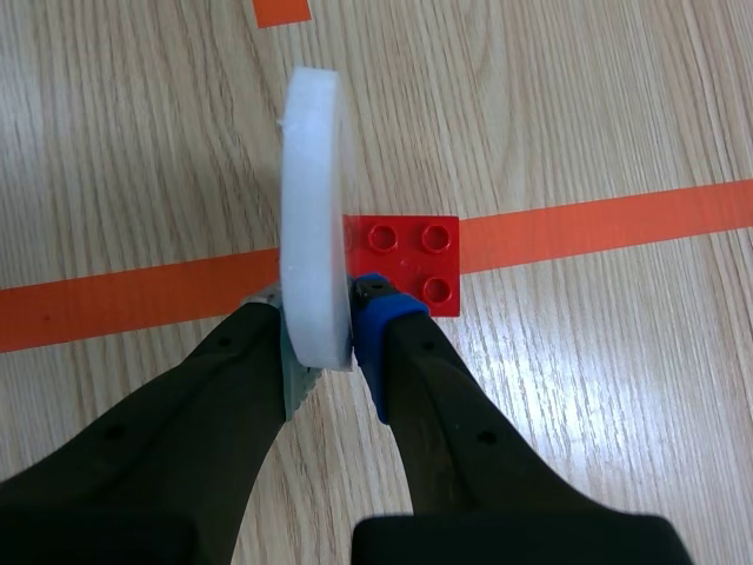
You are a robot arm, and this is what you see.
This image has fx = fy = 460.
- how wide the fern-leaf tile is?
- about 1.3 cm
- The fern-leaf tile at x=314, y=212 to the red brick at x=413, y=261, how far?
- about 8.2 cm
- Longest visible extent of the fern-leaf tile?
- about 6.2 cm
